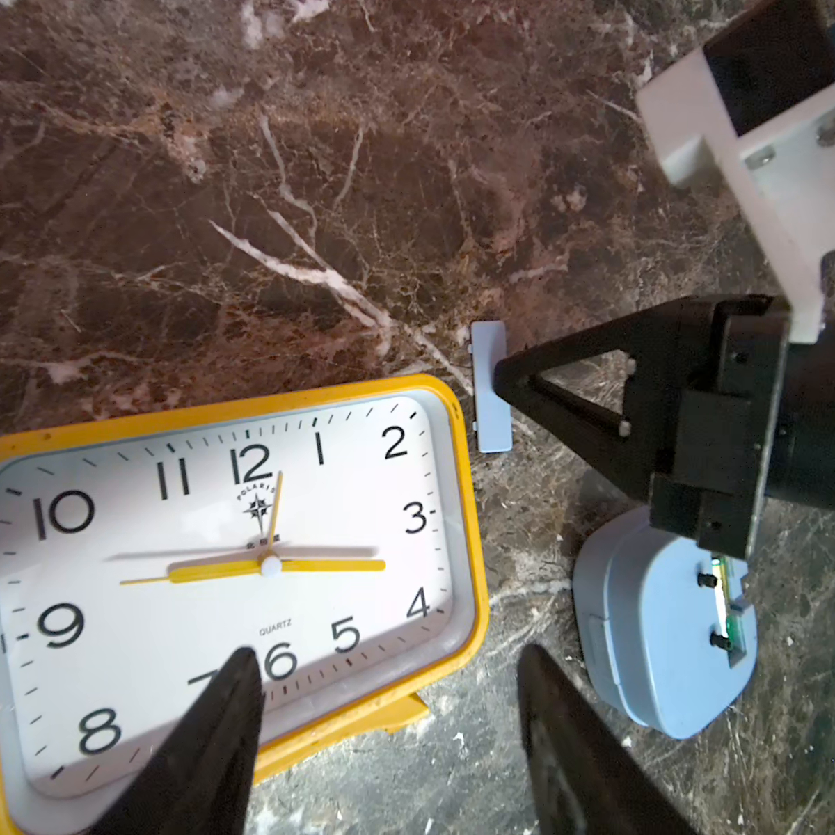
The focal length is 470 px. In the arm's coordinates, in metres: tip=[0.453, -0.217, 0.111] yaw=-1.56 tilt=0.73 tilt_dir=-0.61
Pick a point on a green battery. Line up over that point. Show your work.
Green battery: pixel (725, 607)
Going straight down, the gripper lands at: (296, 592)
Error right in the image ≈ 0.220 m
Error up in the image ≈ -0.032 m
Image right, in the arm's axes = (cos(yaw), sin(yaw)) = (cos(-1.56), sin(-1.56)) = (0.011, -1.000)
Image up, in the arm's axes = (-sin(yaw), cos(yaw)) = (1.000, 0.011)
Move = error right * image right + error up * image up = 0.220 * (0.011, -1.000) + (-0.032) * (1.000, 0.011) = (-0.030, -0.220) m
New position = tip + move = (0.453, -0.217) + (-0.030, -0.220) = (0.423, -0.437) m
Length of the move = sqrt((-0.030)^2 + (-0.220)^2) = 0.222 m
Lined up before the move (within 0.02 m)? 0.222 >= 0.02, so no
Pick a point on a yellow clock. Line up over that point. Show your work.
Yellow clock: pixel (221, 579)
Going straight down, the gripper lands at: (296, 592)
Error right in the image ≈ -0.023 m
Error up in the image ≈ 0.006 m
Image right, in the arm's axes = (cos(yaw), sin(yaw)) = (cos(-1.56), sin(-1.56)) = (0.011, -1.000)
Image up, in the arm's axes = (-sin(yaw), cos(yaw)) = (1.000, 0.011)
Move = error right * image right + error up * image up = -0.023 * (0.011, -1.000) + 0.006 * (1.000, 0.011) = (0.006, 0.023) m
New position = tip + move = (0.453, -0.217) + (0.006, 0.023) = (0.459, -0.194) m
Length of the move = sqrt(0.006^2 + 0.023^2) = 0.024 m
Lined up before the move (within 0.02 m)? 0.024 >= 0.02, so no
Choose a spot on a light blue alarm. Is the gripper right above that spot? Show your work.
Light blue alarm: pixel (662, 636)
Going straight down, the gripper lands at: (296, 592)
Error right in the image ≈ 0.169 m
Error up in the image ≈ -0.038 m
Image right, in the arm's axes = (cos(yaw), sin(yaw)) = (cos(-1.56), sin(-1.56)) = (0.011, -1.000)
Image up, in the arm's axes = (-sin(yaw), cos(yaw)) = (1.000, 0.011)
Move = error right * image right + error up * image up = 0.169 * (0.011, -1.000) + (-0.038) * (1.000, 0.011) = (-0.036, -0.169) m
New position = tip + move = (0.453, -0.217) + (-0.036, -0.169) = (0.417, -0.386) m
Length of the move = sqrt((-0.036)^2 + (-0.169)^2) = 0.173 m
Lined up (within 0.02 m)? 0.173 >= 0.02, so no
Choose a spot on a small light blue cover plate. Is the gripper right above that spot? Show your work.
Small light blue cover plate: pixel (484, 394)
Going straight down, the gripper lands at: (296, 592)
Error right in the image ≈ 0.099 m
Error up in the image ≈ 0.068 m
Image right, in the arm's axes = (cos(yaw), sin(yaw)) = (cos(-1.56), sin(-1.56)) = (0.011, -1.000)
Image up, in the arm's axes = (-sin(yaw), cos(yaw)) = (1.000, 0.011)
Move = error right * image right + error up * image up = 0.099 * (0.011, -1.000) + 0.068 * (1.000, 0.011) = (0.069, -0.098) m
New position = tip + move = (0.453, -0.217) + (0.069, -0.098) = (0.522, -0.315) m
Length of the move = sqrt(0.069^2 + (-0.098)^2) = 0.120 m
Lined up (within 0.02 m)? 0.120 >= 0.02, so no
